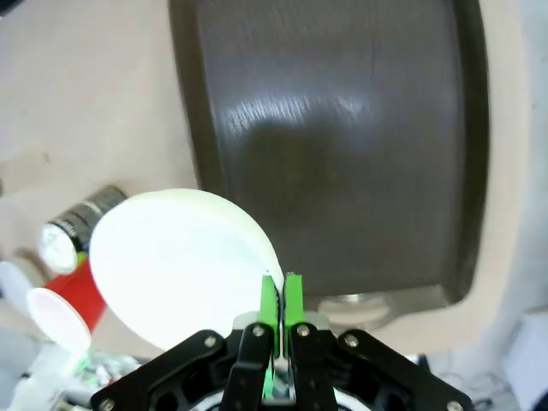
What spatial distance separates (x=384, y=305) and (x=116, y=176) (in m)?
0.349

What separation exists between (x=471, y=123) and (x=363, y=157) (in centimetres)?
11.9

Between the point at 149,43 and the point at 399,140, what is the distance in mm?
269

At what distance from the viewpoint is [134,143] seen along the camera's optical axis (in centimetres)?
30.9

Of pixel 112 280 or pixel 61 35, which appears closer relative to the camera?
pixel 112 280

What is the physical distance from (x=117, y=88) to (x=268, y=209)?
0.211 meters

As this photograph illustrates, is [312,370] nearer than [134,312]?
Yes

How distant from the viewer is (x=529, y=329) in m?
1.331

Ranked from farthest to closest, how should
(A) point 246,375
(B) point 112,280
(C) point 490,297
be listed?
(C) point 490,297, (B) point 112,280, (A) point 246,375

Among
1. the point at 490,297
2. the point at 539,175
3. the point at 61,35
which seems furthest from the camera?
the point at 539,175

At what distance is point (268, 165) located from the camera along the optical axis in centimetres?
30.2

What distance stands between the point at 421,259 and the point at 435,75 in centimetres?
20.1

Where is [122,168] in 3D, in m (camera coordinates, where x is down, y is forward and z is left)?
(-0.050, 0.322, 0.177)

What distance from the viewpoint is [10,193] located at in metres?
0.356

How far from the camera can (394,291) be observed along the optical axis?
1.137 feet

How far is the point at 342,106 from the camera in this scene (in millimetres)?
272

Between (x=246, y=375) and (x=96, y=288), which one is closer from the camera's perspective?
(x=246, y=375)

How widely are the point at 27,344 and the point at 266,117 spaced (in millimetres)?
916

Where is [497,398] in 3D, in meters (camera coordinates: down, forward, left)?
(1.545, 1.768, -1.812)

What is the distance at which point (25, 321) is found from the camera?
1.592ft

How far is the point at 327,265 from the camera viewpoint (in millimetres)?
341

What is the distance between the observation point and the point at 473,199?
11.08 inches

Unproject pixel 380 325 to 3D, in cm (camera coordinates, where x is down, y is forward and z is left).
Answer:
(13.1, 32.8, -11.7)
